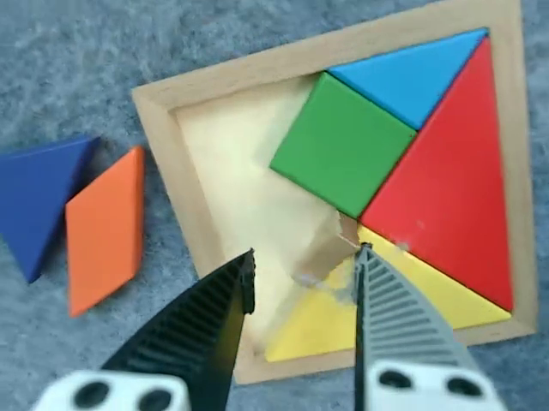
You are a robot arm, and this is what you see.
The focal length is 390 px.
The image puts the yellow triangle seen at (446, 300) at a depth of 13.9 cm.
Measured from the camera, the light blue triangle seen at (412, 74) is 11.7 cm away.
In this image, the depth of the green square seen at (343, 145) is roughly 12.4 cm.
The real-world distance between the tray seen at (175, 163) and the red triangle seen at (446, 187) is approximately 9.1 cm.
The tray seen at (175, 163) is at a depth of 13.4 cm.
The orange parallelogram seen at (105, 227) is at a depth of 13.8 cm.
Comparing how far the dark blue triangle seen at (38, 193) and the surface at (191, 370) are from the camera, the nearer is the surface at (191, 370).
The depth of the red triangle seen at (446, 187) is 12.7 cm.
